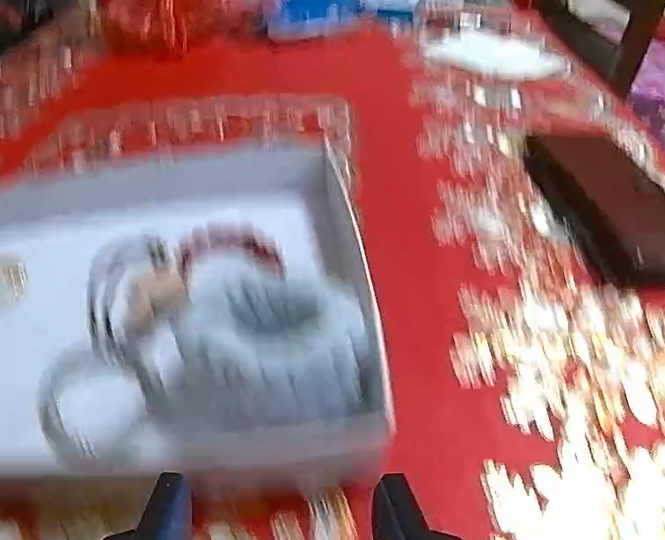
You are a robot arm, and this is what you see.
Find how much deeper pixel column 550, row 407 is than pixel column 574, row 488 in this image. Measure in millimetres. 31 millimeters behind.
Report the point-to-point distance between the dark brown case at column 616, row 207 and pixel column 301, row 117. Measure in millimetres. It comes to 260 millimeters.
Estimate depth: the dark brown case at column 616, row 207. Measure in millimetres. The dark brown case at column 616, row 207 sits about 317 millimeters away.
